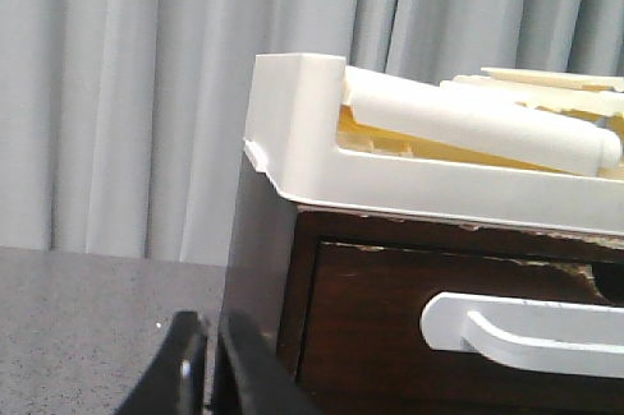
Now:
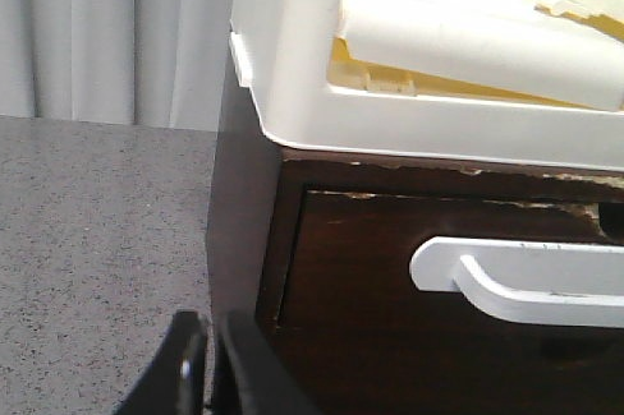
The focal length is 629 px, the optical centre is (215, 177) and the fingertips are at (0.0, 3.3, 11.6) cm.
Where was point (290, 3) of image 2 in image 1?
[303, 76]
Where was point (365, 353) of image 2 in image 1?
out of view
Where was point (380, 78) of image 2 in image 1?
[382, 147]
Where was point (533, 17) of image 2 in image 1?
[513, 106]
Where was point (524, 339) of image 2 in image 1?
[541, 411]
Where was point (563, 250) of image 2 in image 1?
[564, 308]
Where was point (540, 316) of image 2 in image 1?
[548, 362]
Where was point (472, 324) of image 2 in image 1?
[487, 393]
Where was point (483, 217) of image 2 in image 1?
[486, 275]
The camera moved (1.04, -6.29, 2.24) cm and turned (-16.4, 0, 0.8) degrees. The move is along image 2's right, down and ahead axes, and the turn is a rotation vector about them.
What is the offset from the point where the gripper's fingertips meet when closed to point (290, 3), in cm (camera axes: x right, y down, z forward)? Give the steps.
In image 1: (303, 76)
Lens distortion: small
Corrected for the turn = (303, 76) rotated by (16.4, 0, -0.8) degrees = (308, -125)
Parallax in y = -125 - 3 = -128 px
Pixels from centre = -125 - 177 = -302 px
Depth = (focal length * move down - pixels from centre * move ahead) / parallax = (629 * (-6.29) - (-302) * 2.24) / (-128) = (-3956.41 - (-676.48)) / (-128) = -3279.93 / (-128) = 25.6 cm
Right of the camera = (x - centre x) * depth / focal length = (290 - 215) * 25.6 / 629 = 3.1 cm
Down from the camera = (y - centre y) * depth / focal length = (3 - 177) * 25.6 / 629 = -7.1 cm
Offset = (right, down, depth) - fingertips = (3.1, -7.1, 25.6) - (0.0, 3.3, 11.6) = (3.1, -10.4, 14.0) cm
Would the fingertips close on that exact spot? no
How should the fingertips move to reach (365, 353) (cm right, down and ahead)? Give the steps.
In image 1: out of view, so can't triangulate
Depth: about 32.4 cm
Right of the camera = (x - centre x) * depth / focal length = (365 - 215) * 32.4 / 629 = 7.7 cm
Down from the camera = (y - centre y) * depth / focal length = (353 - 177) * 32.4 / 629 = 9.1 cm
Offset = (right, down, depth) - fingertips = (7.7, 9.1, 32.4) - (0.0, 3.3, 11.6) = (7.7, 5.8, 20.8) cm
Would the fingertips close on that exact spot? no
